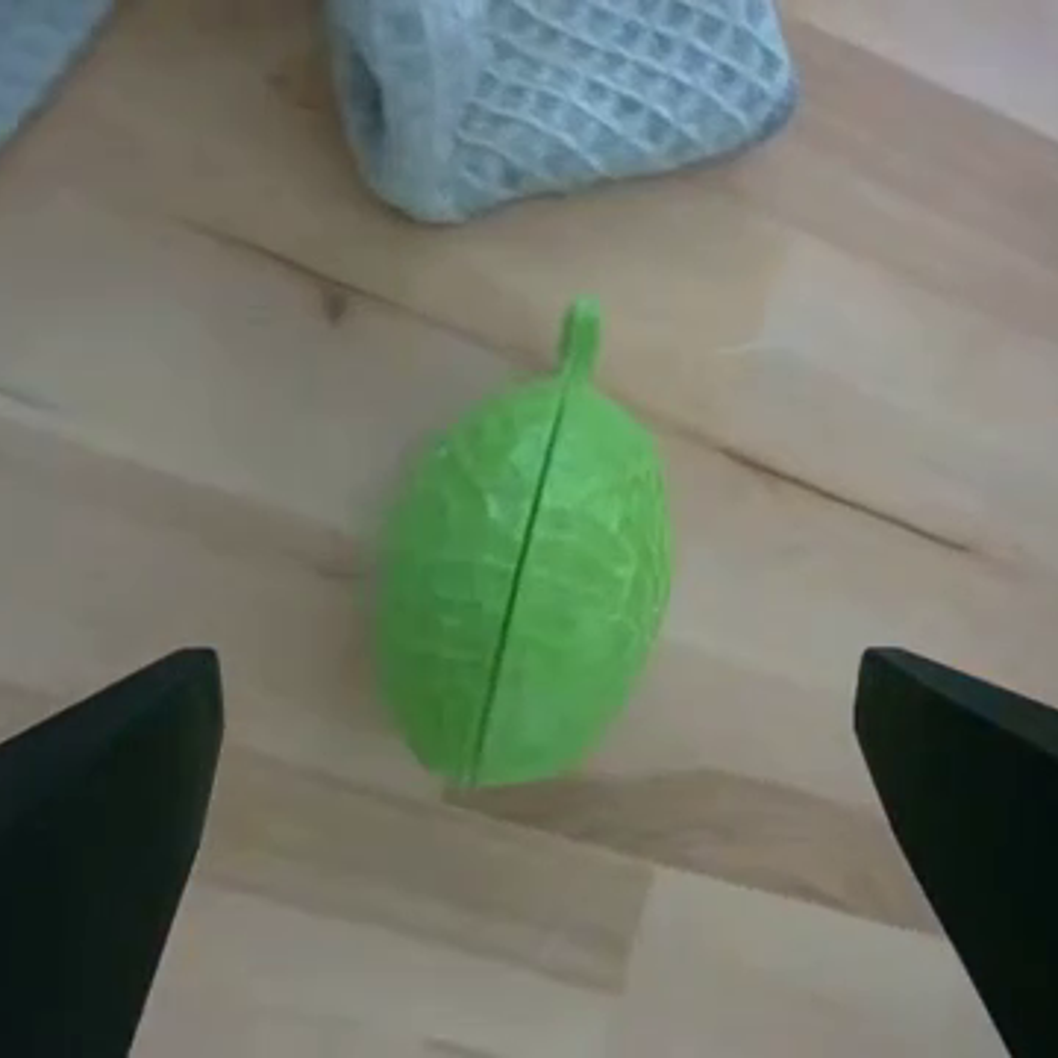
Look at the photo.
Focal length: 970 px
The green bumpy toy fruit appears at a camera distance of 14.3 centimetres.
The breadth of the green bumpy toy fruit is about 4.6 centimetres.
